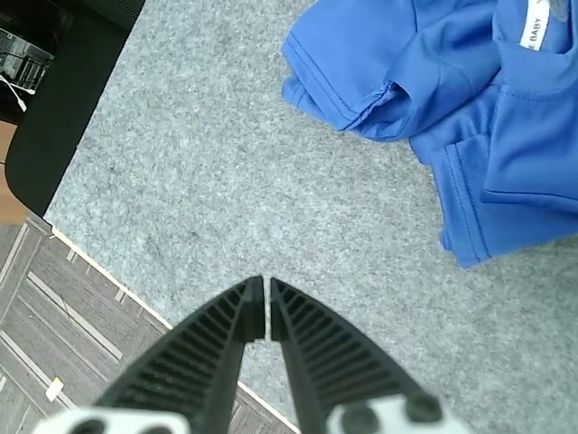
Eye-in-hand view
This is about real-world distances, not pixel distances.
- dist the point at (x=44, y=243) to the point at (x=181, y=360): 144 centimeters.
- measured distance the point at (x=80, y=186) to the point at (x=88, y=281): 97 centimeters.
- farther target (the point at (x=80, y=186), the point at (x=455, y=125)): The point at (x=80, y=186).
- the point at (x=44, y=243) depth beyond the point at (x=514, y=393): 106 centimeters.
- deeper object, the point at (x=88, y=281) vs the point at (x=70, y=189): The point at (x=88, y=281).
- camera depth of the point at (x=181, y=360): 9 centimeters.
- distance the point at (x=455, y=125) to the point at (x=70, y=189): 35 centimeters.
